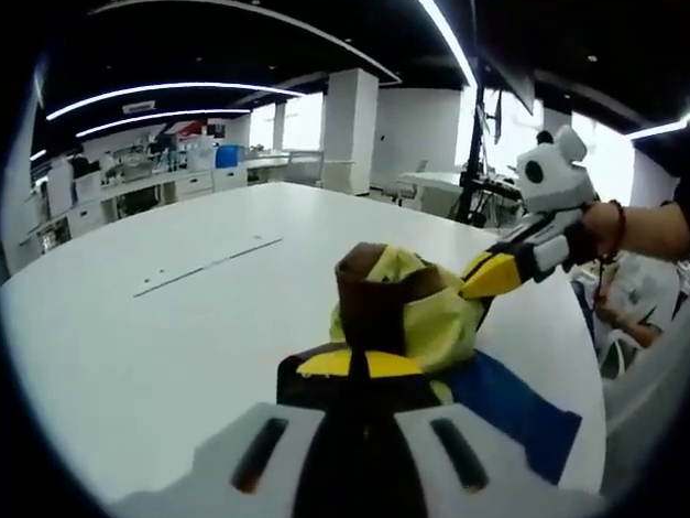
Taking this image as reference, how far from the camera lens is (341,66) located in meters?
3.451

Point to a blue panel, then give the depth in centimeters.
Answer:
(519,409), 10.8 centimeters

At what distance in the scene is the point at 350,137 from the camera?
3.877m

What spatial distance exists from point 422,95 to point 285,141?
370.1 cm

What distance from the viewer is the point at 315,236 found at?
0.463 m

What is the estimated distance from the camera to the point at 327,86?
440.9 cm

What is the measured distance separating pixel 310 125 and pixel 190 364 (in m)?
5.961

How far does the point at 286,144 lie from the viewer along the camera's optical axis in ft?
18.407

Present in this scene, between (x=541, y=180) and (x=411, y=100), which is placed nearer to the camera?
(x=541, y=180)

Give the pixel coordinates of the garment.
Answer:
(406, 308)

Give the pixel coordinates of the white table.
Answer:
[159, 324]

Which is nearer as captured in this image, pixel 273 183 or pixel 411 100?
pixel 273 183

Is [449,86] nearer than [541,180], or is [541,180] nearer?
[541,180]

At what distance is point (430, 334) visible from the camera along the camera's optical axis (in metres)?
0.135

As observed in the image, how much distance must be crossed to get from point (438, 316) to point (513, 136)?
15.762 feet

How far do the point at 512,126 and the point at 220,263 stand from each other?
490.2 cm

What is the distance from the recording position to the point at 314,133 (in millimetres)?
5040

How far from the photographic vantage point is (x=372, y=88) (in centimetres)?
375.7

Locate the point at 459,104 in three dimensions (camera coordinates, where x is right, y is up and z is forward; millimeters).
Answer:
(2315, 3165, 3546)

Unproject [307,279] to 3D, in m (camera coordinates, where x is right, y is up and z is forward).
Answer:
(-0.052, -0.028, 0.321)
